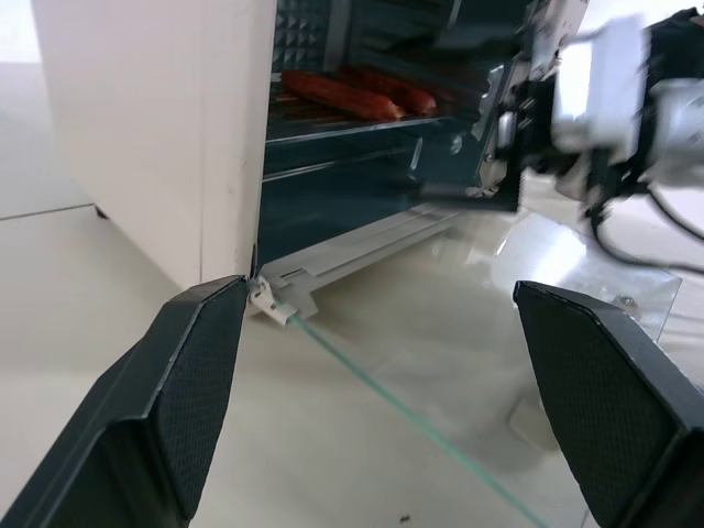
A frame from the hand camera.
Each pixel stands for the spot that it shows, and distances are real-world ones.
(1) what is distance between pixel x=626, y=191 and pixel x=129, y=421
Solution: Just about 23.3 cm.
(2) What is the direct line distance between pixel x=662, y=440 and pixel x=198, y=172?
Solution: Roughly 17.7 cm in a straight line.
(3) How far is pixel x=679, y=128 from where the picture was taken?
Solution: Roughly 18.5 cm.
